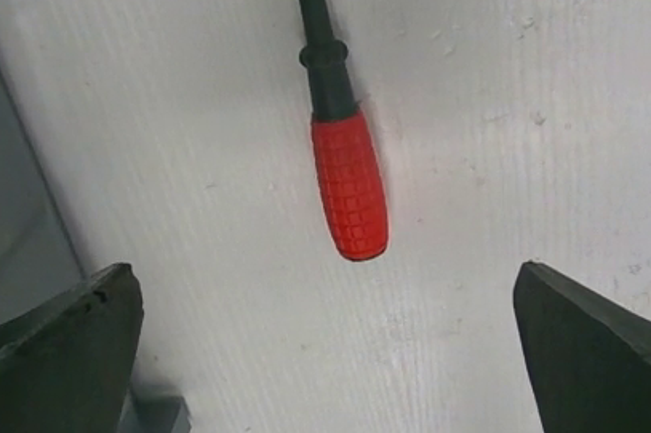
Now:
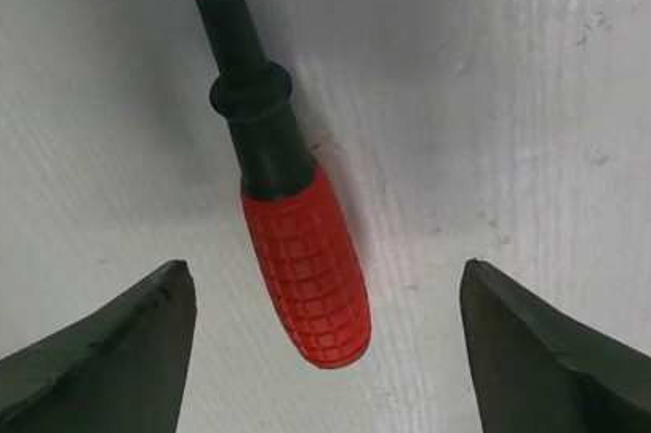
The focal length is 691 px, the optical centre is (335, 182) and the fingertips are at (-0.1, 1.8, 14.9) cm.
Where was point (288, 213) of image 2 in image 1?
[339, 131]
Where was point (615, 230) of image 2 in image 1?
[555, 178]
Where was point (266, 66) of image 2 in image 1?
[334, 40]
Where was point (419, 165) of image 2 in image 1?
[423, 120]
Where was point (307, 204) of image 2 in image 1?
[351, 127]
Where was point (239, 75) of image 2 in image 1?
[317, 42]
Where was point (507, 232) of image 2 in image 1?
[482, 175]
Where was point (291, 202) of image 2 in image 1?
[341, 124]
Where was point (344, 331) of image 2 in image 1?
[370, 227]
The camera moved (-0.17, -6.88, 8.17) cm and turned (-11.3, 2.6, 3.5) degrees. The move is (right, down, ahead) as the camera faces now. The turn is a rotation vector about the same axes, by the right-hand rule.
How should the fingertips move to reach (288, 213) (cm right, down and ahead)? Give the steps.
Match in image 1: (339, 131)
Lens distortion: small
Corrected for the turn = (339, 131) rotated by (11.3, -2.6, -3.5) degrees = (300, -9)
Shift in y = -9 - 213 = -222 px
Pixels from centre = -9 - 182 = -191 px
Depth = (focal length * move down - pixels from centre * move ahead) / shift = (691 * (-6.88) - (-191) * 8.17) / (-222) = (-4754.08 - (-1560.47)) / (-222) = -3193.61 / (-222) = 14.4 cm
Right of the camera = (x - centre x) * depth / focal length = (288 - 335) * 14.4 / 691 = -1.0 cm
Down from the camera = (y - centre y) * depth / focal length = (213 - 182) * 14.4 / 691 = 0.6 cm
Offset = (right, down, depth) - fingertips = (-1.0, 0.6, 14.4) - (-0.1, 1.8, 14.9) = (-0.9, -1.2, -0.5) cm
Would closing now pinch that exact spot? maybe
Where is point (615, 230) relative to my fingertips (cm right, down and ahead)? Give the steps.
Match in image 1: (555, 178)
Lens distortion: small
Corrected for the turn = (555, 178) rotated by (11.3, -2.6, -3.5) degrees = (521, 28)
Shift in y = 28 - 230 = -202 px
Pixels from centre = 28 - 182 = -154 px
Depth = (focal length * move down - pixels from centre * move ahead) / shift = (691 * (-6.88) - (-154) * 8.17) / (-202) = (-4754.08 - (-1258.18)) / (-202) = -3495.9 / (-202) = 17.3 cm
Right of the camera = (x - centre x) * depth / focal length = (615 - 335) * 17.3 / 691 = 7.0 cm
Down from the camera = (y - centre y) * depth / focal length = (230 - 182) * 17.3 / 691 = 1.2 cm
Offset = (right, down, depth) - fingertips = (7.0, 1.2, 17.3) - (-0.1, 1.8, 14.9) = (7.1, -0.6, 2.4) cm
Would closing now pinch that exact spot? no
